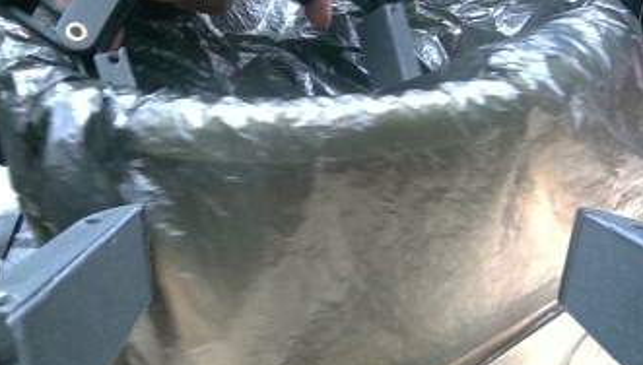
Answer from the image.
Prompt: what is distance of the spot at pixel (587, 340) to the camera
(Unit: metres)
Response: ~0.263m.

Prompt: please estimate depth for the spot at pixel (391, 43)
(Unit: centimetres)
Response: ~15.9cm.

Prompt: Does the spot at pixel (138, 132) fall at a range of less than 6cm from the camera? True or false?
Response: False.

